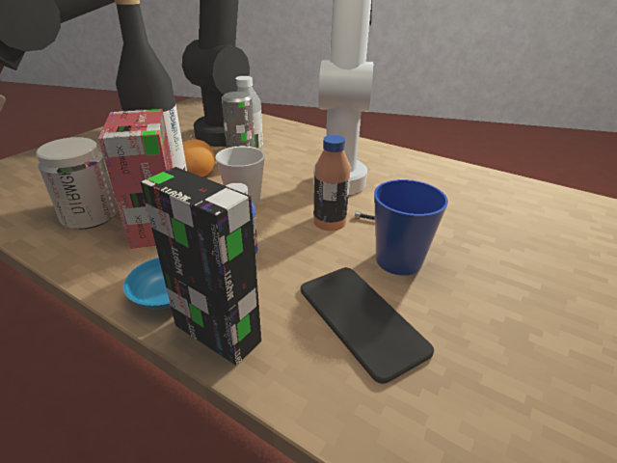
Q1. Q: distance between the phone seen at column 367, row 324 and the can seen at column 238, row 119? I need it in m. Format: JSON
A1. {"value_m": 0.440}

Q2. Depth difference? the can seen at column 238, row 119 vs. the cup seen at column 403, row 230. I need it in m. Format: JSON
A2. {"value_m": 0.234}

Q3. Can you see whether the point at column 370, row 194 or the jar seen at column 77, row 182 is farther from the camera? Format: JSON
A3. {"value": "point at column 370, row 194"}

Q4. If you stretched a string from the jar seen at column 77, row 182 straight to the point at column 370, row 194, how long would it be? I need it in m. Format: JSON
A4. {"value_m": 0.447}

